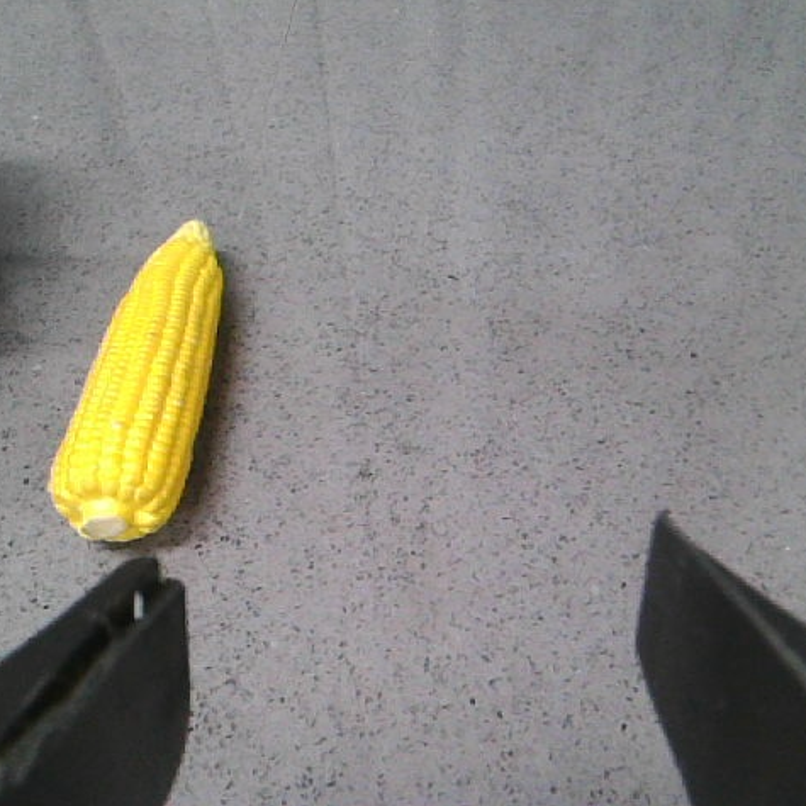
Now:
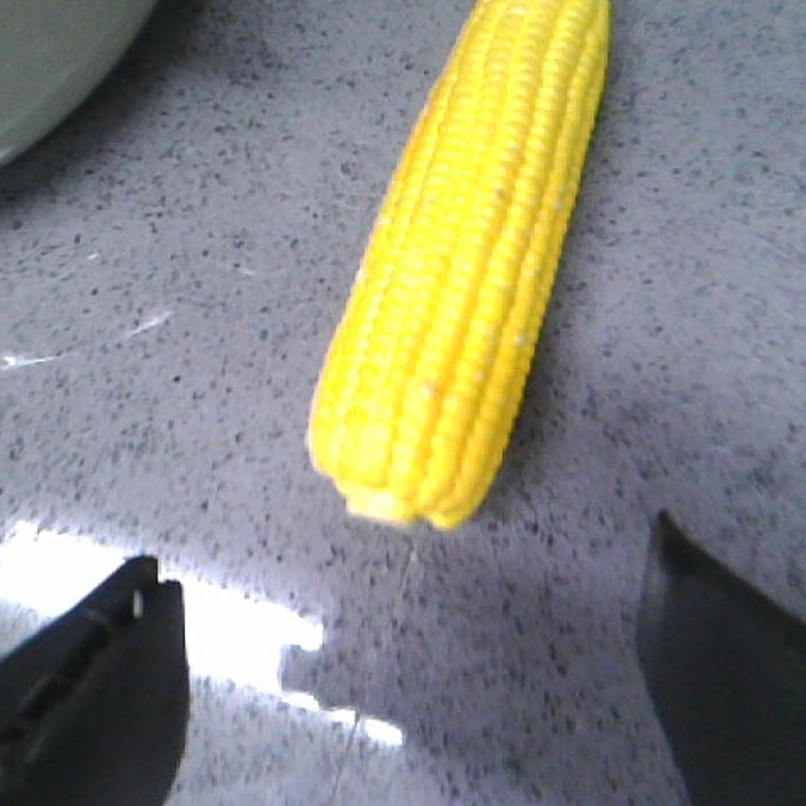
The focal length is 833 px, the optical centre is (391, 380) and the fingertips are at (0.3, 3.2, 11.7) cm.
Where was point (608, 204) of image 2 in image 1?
[247, 364]
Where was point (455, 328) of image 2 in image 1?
[134, 396]
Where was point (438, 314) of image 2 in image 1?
[123, 392]
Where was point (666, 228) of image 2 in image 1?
[284, 368]
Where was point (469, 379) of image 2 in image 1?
[147, 420]
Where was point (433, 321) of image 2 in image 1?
[120, 396]
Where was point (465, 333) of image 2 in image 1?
[141, 399]
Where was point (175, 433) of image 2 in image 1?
out of view
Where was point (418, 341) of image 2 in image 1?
[110, 406]
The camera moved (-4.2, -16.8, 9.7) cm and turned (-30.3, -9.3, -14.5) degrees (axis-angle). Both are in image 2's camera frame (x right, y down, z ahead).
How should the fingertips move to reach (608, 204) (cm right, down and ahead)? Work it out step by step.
In image 1: (247, 364)
Lens distortion: small
Corrected for the turn = (247, 364) rotated by (30.3, 9.3, 14.5) degrees = (445, -146)
Disparity in y = -146 − 204 = -350 px
Pixels from centre = -146 − 380 = -526 px
Depth = (focal length × move down − pixels from centre × move ahead) / disparity = (833 × (-16.8) − (-526) × 9.7) / (-350) = (-13994.4 − (-5102.2)) / (-350) = -8892.2 / (-350) = 25.4 cm
Right of the camera = (x − centre x) × depth / focal length = (608 − 391) × 25.4 / 833 = 6.6 cm
Down from the camera = (y − centre y) × depth / focal length = (204 − 380) × 25.4 / 833 = -5.4 cm
Offset = (right, down, depth) − fingertips = (6.6, -5.4, 25.4) − (0.3, 3.2, 11.7) = (6.3, -8.6, 13.7) cm
Between the fingers? no
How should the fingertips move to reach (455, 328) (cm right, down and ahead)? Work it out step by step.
In image 1: (134, 396)
Lens distortion: small
Corrected for the turn = (134, 396) rotated by (30.3, 9.3, 14.5) degrees = (315, -133)
Disparity in y = -133 − 328 = -461 px
Pixels from centre = -133 − 380 = -513 px
Depth = (focal length × move down − pixels from centre × move ahead) / disparity = (833 × (-16.8) − (-513) × 9.7) / (-461) = (-13994.4 − (-4976.1)) / (-461) = -9018.3 / (-461) = 19.6 cm
Right of the camera = (x − centre x) × depth / focal length = (455 − 391) × 19.6 / 833 = 1.5 cm
Down from the camera = (y − centre y) × depth / focal length = (328 − 380) × 19.6 / 833 = -1.2 cm
Offset = (right, down, depth) − fingertips = (1.5, -1.2, 19.6) − (0.3, 3.2, 11.7) = (1.2, -4.4, 7.9) cm
Between the fingers? no
